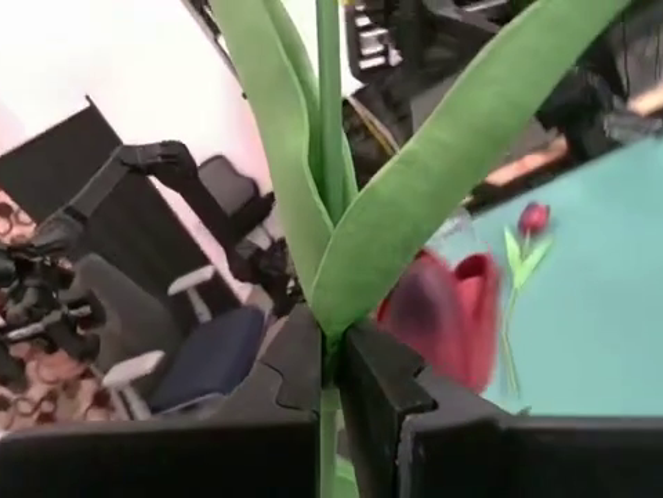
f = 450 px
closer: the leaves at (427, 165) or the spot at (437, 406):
spot at (437, 406)
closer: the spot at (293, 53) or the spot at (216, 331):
spot at (293, 53)
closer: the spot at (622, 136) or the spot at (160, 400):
spot at (622, 136)
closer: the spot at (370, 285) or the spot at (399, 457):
spot at (399, 457)
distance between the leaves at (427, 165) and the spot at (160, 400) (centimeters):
192
